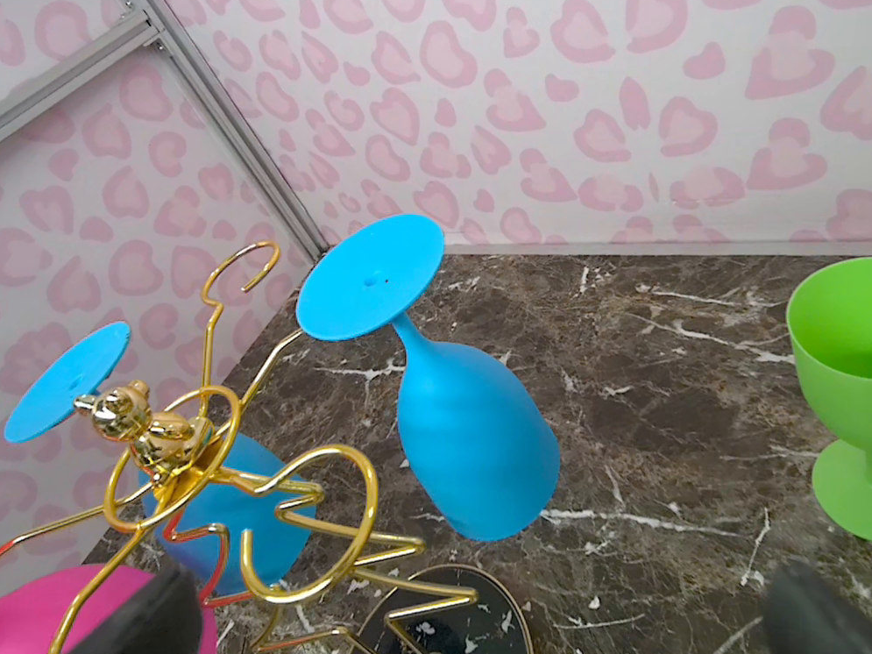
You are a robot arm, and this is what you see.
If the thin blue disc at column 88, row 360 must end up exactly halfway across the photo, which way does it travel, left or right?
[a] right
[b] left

[a]

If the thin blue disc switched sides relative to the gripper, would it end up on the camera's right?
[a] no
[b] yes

[b]

